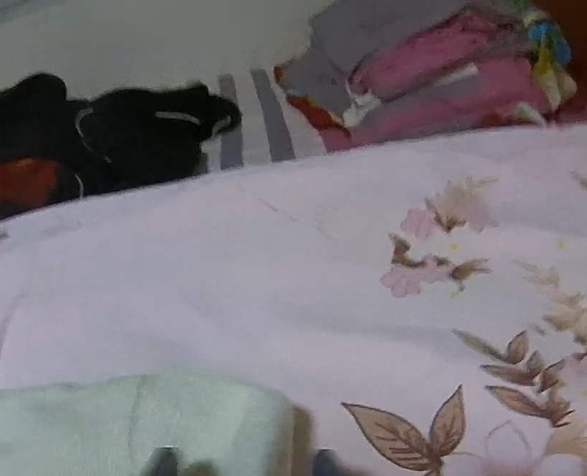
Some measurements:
Prompt: From the camera, how far is the spot at column 395, row 323?
Response: ~244 mm

Prompt: Would you say the spot at column 20, row 428 is behind the spot at column 518, row 194, depth-wise, from the camera's view? (yes/no)
Response: no

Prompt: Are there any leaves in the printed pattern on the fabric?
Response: Yes, there are.

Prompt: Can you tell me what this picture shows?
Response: A pale green cloth lies on a white floral-patterned sheet, with a dark bundle of fabric and a pile of pink and grey fabrics behind it.

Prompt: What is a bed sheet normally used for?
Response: Covering a mattress.

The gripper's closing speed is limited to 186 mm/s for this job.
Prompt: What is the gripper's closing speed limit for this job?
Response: The closing speed limit is 186 mm/s.

Prompt: Estimate the camera's range to the spot at column 417, row 115.
Response: ~1092 mm

Prompt: Which is further off, the garment near column 74, row 433 or the spot at column 364, row 447?
Response: the spot at column 364, row 447

